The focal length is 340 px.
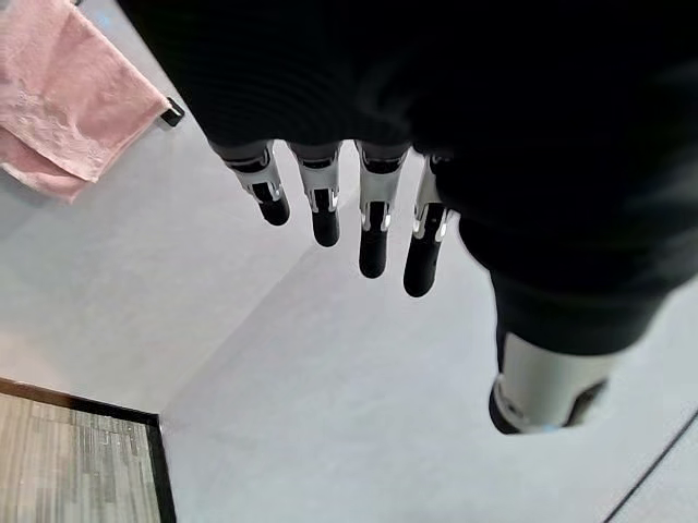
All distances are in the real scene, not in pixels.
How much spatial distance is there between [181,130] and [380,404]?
0.818m

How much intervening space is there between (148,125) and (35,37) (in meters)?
0.235

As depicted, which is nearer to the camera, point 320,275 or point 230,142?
point 230,142

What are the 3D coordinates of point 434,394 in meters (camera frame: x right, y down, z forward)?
(0.168, 0.242, 0.726)

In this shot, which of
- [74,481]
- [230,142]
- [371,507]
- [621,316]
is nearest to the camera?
[621,316]

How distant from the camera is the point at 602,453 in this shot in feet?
1.856

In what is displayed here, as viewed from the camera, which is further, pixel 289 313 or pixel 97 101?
pixel 289 313

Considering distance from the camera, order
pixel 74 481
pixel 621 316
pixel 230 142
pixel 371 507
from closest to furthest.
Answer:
1. pixel 621 316
2. pixel 230 142
3. pixel 371 507
4. pixel 74 481

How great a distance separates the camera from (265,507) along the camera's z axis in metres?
0.765

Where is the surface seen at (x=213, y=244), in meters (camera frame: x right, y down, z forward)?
(-0.433, -0.113, 1.034)

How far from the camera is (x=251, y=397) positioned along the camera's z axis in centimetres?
93.3

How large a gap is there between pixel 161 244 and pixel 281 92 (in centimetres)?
103.3

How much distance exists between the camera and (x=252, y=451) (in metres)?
0.850

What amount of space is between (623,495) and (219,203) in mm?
1091

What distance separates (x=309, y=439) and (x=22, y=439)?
29.33 inches

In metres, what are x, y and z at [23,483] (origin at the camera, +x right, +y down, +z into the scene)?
(-0.784, 0.476, 0.788)

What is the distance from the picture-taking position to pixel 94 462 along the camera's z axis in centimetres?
93.1

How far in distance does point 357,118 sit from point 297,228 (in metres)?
1.141

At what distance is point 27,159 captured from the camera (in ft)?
2.222

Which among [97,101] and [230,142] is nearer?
[230,142]

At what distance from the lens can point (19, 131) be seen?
2.111 feet

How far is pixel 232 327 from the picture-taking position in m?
1.120

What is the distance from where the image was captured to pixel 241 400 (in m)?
0.944
